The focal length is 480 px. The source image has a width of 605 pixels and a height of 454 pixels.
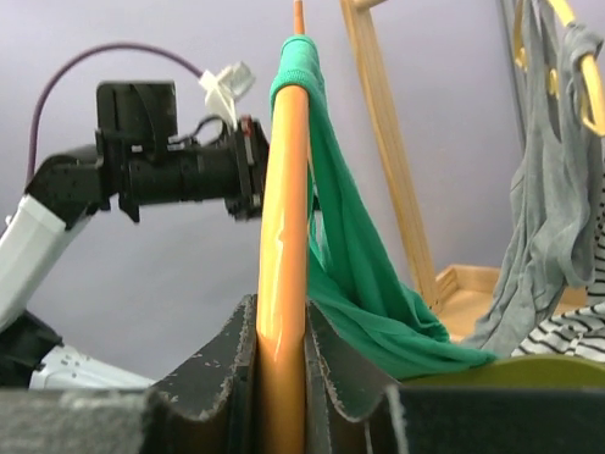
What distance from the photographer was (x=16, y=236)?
18.45 inches

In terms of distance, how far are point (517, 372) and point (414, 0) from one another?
0.685m

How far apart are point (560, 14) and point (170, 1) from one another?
0.537m

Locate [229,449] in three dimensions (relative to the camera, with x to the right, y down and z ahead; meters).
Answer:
(-0.010, 0.029, 0.061)

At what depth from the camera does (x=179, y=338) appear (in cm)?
85.0

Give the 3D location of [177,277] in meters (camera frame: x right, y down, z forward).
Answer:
(-0.220, 0.089, 0.830)

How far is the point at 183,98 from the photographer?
768mm

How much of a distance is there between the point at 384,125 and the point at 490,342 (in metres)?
0.367

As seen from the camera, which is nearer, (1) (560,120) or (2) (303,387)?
(2) (303,387)

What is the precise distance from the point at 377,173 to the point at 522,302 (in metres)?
0.365

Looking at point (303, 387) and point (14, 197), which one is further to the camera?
point (14, 197)

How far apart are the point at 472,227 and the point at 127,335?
0.705 meters

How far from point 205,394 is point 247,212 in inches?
16.28

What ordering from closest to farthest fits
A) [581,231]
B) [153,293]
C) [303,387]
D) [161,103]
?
[303,387] → [161,103] → [581,231] → [153,293]

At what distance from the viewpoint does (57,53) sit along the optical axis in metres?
0.688

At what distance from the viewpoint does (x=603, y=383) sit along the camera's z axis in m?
0.410

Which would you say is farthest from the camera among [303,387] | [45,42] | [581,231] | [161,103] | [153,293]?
[153,293]

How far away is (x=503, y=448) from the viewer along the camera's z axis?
31mm

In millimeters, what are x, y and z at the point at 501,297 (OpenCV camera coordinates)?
(285, 101, 689)

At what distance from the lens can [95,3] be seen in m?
0.694

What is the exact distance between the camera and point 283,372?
101mm

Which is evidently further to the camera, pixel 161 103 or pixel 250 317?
pixel 161 103

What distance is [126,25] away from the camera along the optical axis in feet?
2.343
